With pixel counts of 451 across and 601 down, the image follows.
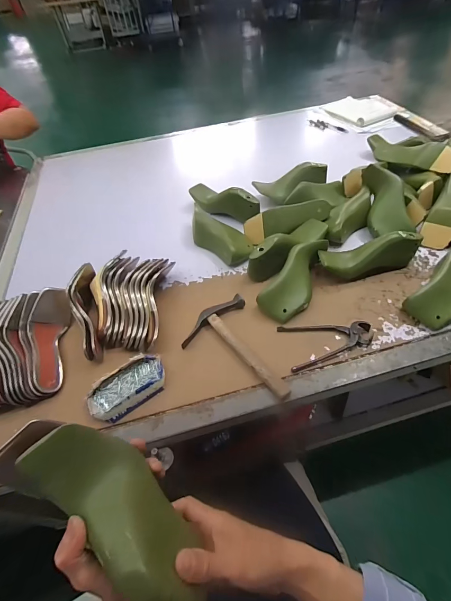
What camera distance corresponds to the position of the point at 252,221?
0.735 m

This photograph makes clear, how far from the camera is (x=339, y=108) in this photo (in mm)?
1312

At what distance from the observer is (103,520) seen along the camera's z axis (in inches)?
10.46

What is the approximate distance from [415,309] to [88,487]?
0.581 m

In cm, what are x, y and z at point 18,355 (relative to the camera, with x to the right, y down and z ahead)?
(-37.3, 9.9, 54.0)

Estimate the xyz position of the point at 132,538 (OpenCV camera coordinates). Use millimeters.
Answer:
(-79, 203, 255)

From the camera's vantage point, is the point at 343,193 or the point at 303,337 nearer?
the point at 303,337

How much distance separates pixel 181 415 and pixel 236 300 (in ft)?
0.803

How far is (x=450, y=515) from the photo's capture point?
3.309ft

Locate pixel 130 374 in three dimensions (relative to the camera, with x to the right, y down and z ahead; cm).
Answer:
(-17.1, 13.4, 53.9)

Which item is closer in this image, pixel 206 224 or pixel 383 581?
pixel 383 581

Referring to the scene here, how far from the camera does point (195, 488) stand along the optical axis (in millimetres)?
683

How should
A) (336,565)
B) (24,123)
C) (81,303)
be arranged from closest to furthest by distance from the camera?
(336,565) → (81,303) → (24,123)

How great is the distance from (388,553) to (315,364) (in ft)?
2.153

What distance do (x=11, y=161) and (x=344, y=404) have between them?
163.0cm

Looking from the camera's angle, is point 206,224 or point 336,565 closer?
point 336,565

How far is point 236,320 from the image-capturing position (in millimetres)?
590

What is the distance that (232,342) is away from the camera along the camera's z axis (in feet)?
1.819

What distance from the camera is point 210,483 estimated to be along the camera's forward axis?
698 millimetres

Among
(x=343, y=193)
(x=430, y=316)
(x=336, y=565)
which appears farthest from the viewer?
(x=343, y=193)

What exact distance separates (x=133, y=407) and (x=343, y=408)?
602 millimetres

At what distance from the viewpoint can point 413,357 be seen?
526 mm

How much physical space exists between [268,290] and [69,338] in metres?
0.409
